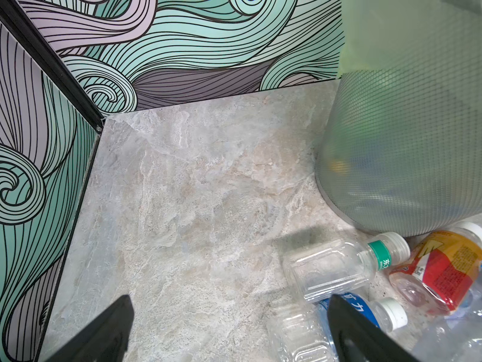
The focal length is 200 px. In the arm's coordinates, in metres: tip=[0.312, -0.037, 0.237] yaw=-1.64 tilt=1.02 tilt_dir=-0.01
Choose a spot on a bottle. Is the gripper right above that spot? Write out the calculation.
Bottle: at (436, 277)
Going straight down, the gripper lands at: (247, 311)
Gap right in the image ≈ 0.225 m
Gap up in the image ≈ 0.030 m
Image right, in the arm's axes = (cos(yaw), sin(yaw)) = (cos(-1.64), sin(-1.64)) = (-0.069, -0.998)
Image up, in the arm's axes = (-sin(yaw), cos(yaw)) = (0.998, -0.069)
Move = gap right * image right + gap up * image up = 0.225 * (-0.069, -0.998) + 0.030 * (0.998, -0.069) = (0.014, -0.227) m
Goal = tip + move = (0.312, -0.037) + (0.014, -0.227) = (0.326, -0.264) m
Distance to move = sqrt(0.014^2 + (-0.227)^2) = 0.227 m
Lined up (within 0.02 m)? 0.227 >= 0.02, so no
